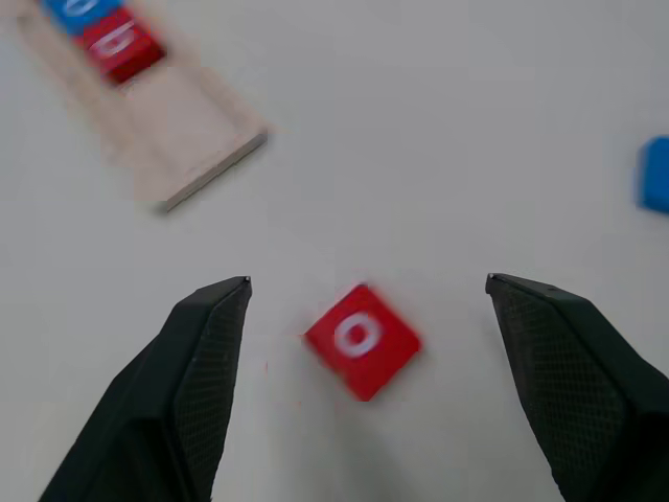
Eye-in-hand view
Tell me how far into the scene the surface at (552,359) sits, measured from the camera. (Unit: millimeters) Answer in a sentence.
The estimated depth of the surface at (552,359) from the camera is 75 millimeters.

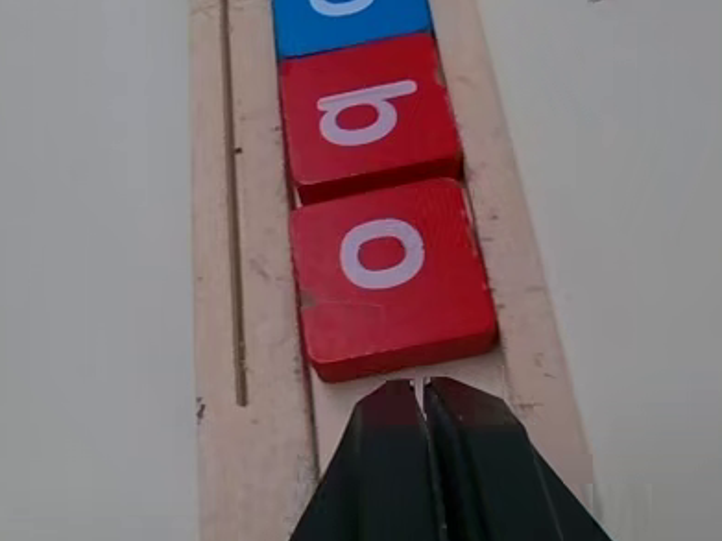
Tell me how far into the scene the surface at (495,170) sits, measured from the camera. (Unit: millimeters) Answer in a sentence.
The estimated depth of the surface at (495,170) from the camera is 143 millimeters.

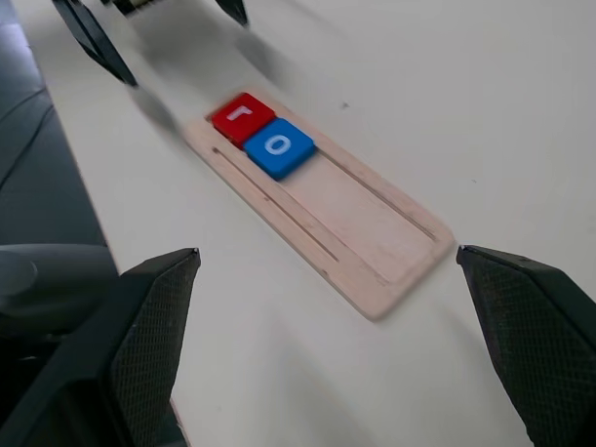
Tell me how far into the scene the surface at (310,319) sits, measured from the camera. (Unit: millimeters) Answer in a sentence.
The estimated depth of the surface at (310,319) from the camera is 185 millimeters.

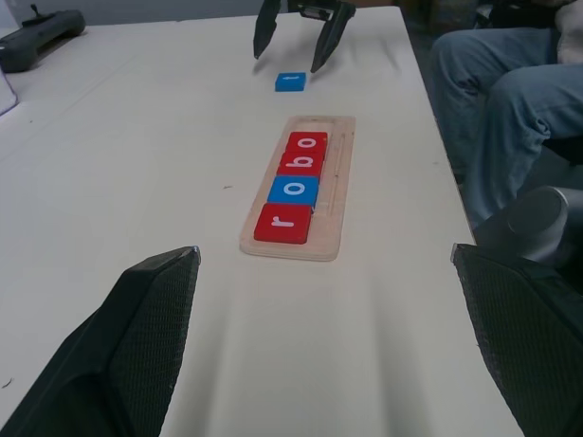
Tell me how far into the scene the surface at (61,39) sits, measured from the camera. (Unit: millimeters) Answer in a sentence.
The estimated depth of the surface at (61,39) from the camera is 620 millimeters.

